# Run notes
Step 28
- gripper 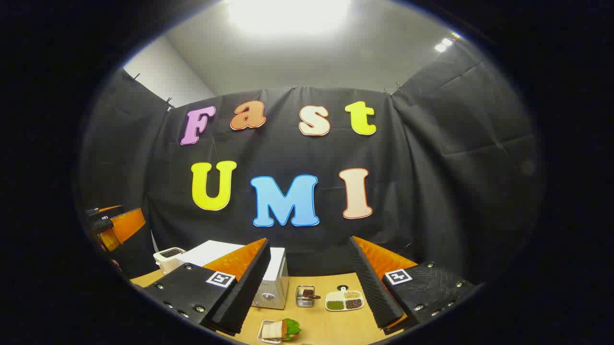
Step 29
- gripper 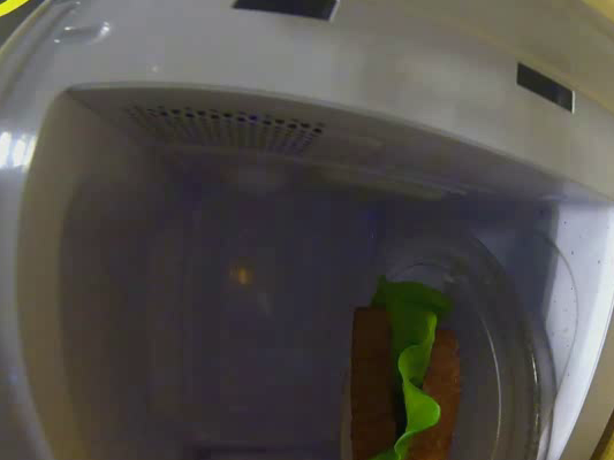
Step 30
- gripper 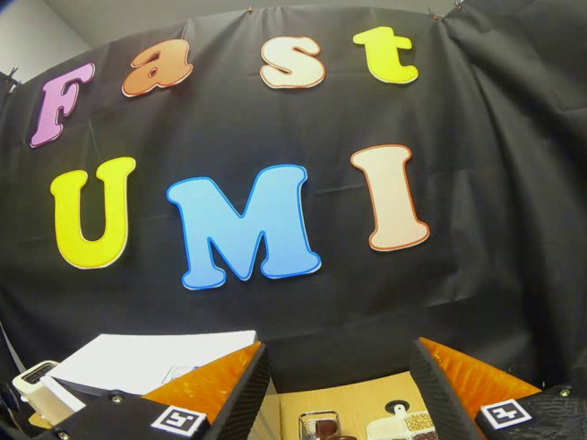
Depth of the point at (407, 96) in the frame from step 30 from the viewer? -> The camera is 71.9 cm from the point at (407, 96) in the frame from step 30.
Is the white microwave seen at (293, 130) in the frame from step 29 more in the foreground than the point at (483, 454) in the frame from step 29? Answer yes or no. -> Yes
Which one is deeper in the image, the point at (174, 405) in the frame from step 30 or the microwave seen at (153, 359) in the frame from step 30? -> The microwave seen at (153, 359) in the frame from step 30 is farther.
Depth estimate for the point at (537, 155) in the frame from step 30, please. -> About 52.1 cm.
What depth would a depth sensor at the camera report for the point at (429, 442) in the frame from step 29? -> Looks like 8.5 cm.
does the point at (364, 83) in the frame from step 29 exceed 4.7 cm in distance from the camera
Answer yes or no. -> Yes
